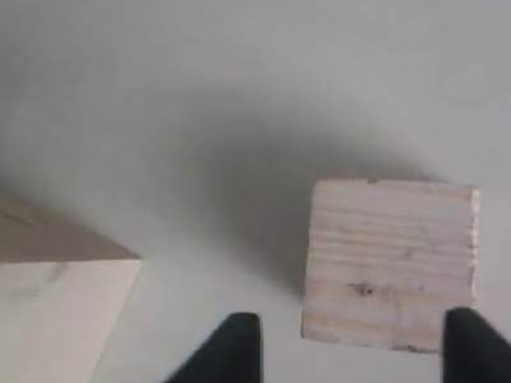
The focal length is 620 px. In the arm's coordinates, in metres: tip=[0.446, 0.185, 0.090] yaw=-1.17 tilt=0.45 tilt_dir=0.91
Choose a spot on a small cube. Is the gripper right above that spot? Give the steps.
Small cube: pixel (393, 244)
Going straight down, the gripper lands at: (395, 308)
Error right in the picture ≈ -0.001 m
Error up in the picture ≈ 0.018 m
Picture right, in the arm's axes = (cos(yaw), sin(yaw)) = (cos(-1.17), sin(-1.17)) = (0.390, -0.921)
Picture up, in the arm's axes = (-sin(yaw), cos(yaw)) = (0.921, 0.390)
Move = error right * picture right + error up * picture up = -0.001 * (0.390, -0.921) + 0.018 * (0.921, 0.390) = (0.016, 0.008) m
New position = tip + move = (0.446, 0.185) + (0.016, 0.008) = (0.462, 0.193) m
Distance to move = sqrt(0.016^2 + 0.008^2) = 0.018 m
Lined up (within 0.02 m)? 0.018 < 0.02, so yes
